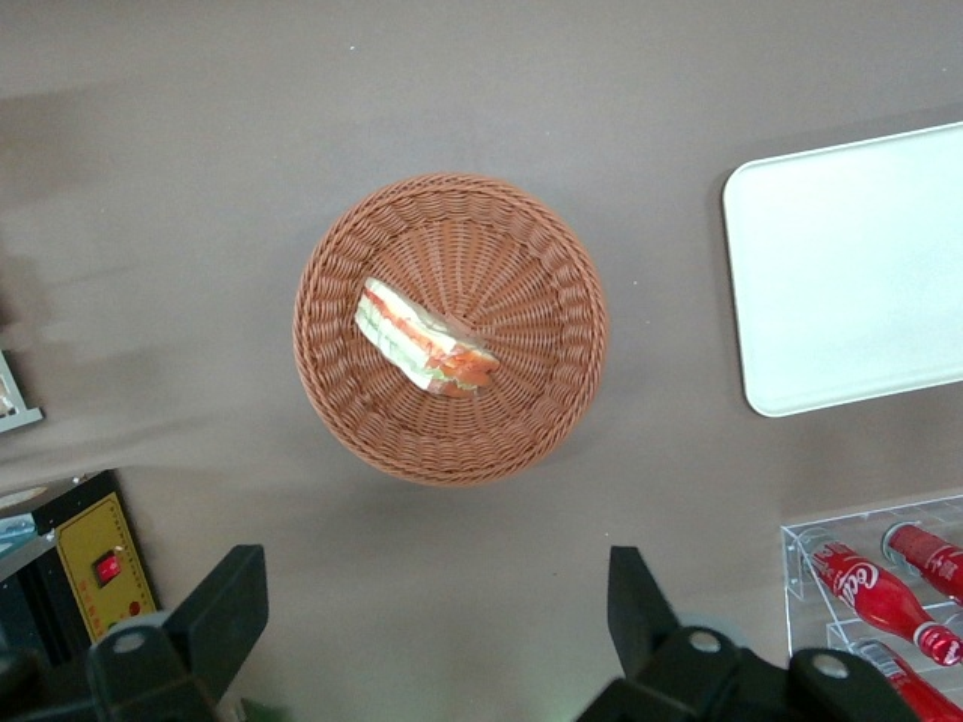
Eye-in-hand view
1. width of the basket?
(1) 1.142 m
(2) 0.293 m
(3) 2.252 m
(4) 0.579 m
(2) 0.293 m
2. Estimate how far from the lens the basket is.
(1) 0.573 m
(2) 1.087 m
(1) 0.573 m
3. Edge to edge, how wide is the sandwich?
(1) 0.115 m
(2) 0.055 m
(2) 0.055 m
